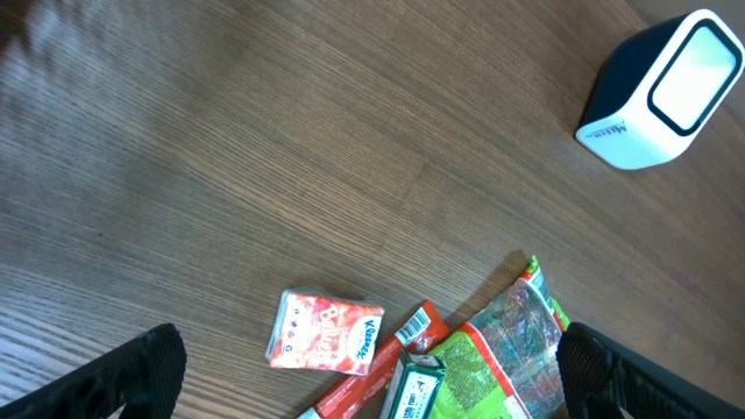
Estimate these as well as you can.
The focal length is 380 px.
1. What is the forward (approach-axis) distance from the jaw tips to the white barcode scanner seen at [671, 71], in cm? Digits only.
27.3
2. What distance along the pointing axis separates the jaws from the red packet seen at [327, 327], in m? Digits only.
0.128
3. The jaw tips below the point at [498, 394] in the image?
no
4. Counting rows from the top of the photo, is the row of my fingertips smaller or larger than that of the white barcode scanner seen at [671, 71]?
larger
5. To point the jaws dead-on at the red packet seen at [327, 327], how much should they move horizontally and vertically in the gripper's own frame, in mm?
left 31, down 115
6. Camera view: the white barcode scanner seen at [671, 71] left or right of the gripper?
right
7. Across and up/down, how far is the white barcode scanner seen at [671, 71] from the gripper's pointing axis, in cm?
right 25.8, up 3.8
